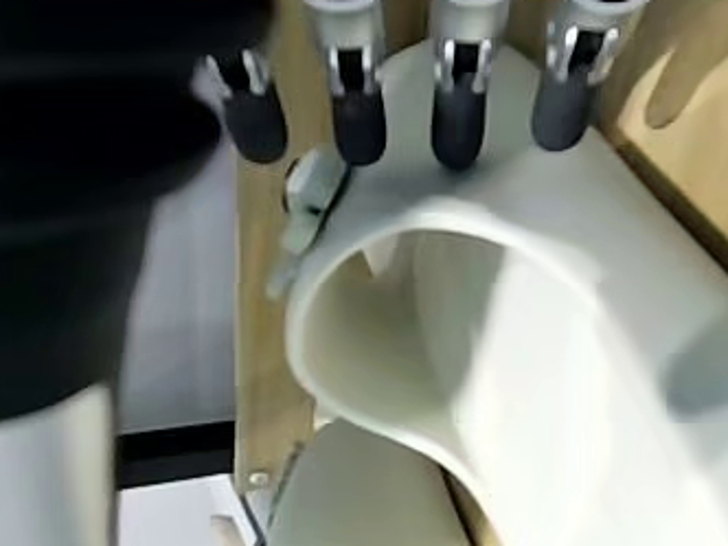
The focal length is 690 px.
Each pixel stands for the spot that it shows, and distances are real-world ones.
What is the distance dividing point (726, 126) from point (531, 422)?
69 millimetres

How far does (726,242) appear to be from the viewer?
4.90 inches

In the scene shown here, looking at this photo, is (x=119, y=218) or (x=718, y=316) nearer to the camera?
(x=119, y=218)

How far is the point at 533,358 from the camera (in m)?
0.140

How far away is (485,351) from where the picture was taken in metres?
0.157

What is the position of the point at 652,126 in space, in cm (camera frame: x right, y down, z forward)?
(6.0, -3.0, 13.9)

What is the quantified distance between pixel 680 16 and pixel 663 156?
2.7 cm

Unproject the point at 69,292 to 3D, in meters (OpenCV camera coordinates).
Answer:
(-0.025, 0.002, 0.063)

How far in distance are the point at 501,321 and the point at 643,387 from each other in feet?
0.177

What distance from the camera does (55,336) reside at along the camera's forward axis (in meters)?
0.064

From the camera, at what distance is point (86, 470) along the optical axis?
0.075 m

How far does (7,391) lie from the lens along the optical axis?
2.55 inches

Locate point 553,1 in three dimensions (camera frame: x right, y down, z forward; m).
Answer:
(0.047, -0.067, 0.168)

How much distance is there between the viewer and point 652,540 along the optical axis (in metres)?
0.114

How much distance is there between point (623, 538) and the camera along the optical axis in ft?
0.398

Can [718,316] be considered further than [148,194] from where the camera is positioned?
Yes

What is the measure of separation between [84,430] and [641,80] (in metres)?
0.123

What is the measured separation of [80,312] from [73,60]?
2.2cm

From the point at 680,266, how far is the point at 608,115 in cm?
5.3

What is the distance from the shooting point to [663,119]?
13.6 centimetres
